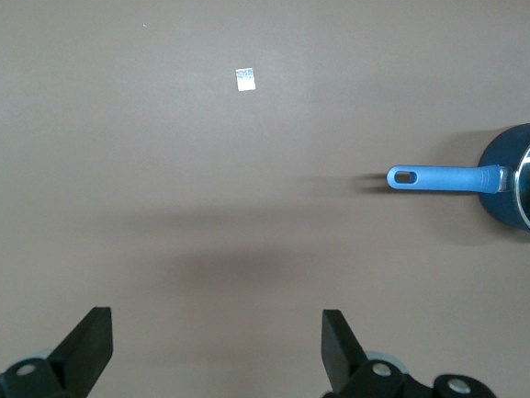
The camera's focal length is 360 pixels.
### The handle near column 481, row 179: how wide?
Maybe 3.1 centimeters.

